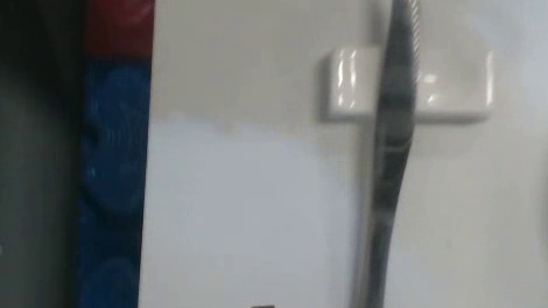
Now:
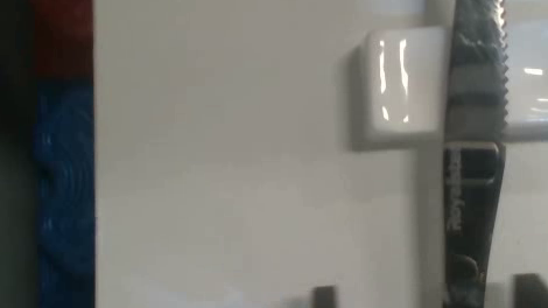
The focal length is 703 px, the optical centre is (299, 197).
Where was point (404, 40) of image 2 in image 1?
[355, 52]
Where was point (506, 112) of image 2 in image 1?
[415, 106]
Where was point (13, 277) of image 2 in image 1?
[58, 213]
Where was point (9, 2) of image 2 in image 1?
out of view
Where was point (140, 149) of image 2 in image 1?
[180, 112]
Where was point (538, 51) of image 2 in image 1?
[436, 68]
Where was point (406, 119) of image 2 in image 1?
[352, 104]
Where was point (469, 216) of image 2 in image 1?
[386, 168]
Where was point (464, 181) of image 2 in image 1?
[386, 148]
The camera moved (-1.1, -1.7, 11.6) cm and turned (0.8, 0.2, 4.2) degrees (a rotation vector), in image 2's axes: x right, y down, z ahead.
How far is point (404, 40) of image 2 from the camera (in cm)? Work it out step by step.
In image 1: (355, 52)
Lens distortion: small
With the camera's turn undone = (355, 52) rotated by (-0.8, -0.2, -4.2) degrees = (342, 59)
Parallax in x = 342 - 404 = -62 px
Pixels from centre = 342 - 299 = 43 px
Depth = (focal length * move right - pixels from centre * move ahead) / parallax = (703 * (-1.1) - 43 * 11.6) / (-62) = (-773.3 - 498.8) / (-62) = -1272.1 / (-62) = 20.5 cm
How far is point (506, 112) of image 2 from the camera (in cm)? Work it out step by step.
In image 1: (415, 106)
Lens distortion: small
With the camera's turn undone = (415, 106) rotated by (-0.8, -0.2, -4.2) degrees = (406, 108)
Parallax in x = 406 - 506 = -100 px
Pixels from centre = 406 - 299 = 107 px
Depth = (focal length * move right - pixels from centre * move ahead) / parallax = (703 * (-1.1) - 107 * 11.6) / (-100) = (-773.3 - 1241.2) / (-100) = -2014.5 / (-100) = 20.1 cm
